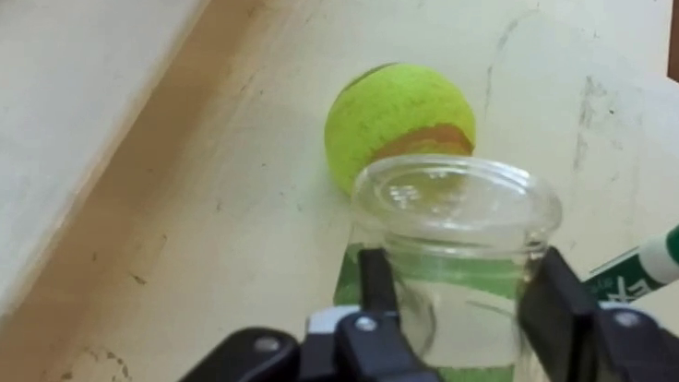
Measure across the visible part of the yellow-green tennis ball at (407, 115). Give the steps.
True span ~ 5.9 cm
Edges: (325, 142), (464, 98)
Span in the image = sqrt((464 - 325)**2 + (142 - 98)**2) = 146 px
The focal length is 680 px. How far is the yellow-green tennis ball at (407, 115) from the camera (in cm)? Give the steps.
Depth = focal length * true span / span in the image = 680 * 5.9 / 146 = 27.5 cm
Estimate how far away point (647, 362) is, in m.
0.108
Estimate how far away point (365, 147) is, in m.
0.263
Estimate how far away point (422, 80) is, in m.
0.268
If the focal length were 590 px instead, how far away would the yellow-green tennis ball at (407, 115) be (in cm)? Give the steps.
Depth = focal length * true span / span in the image = 590 * 5.9 / 146 = 23.8 cm
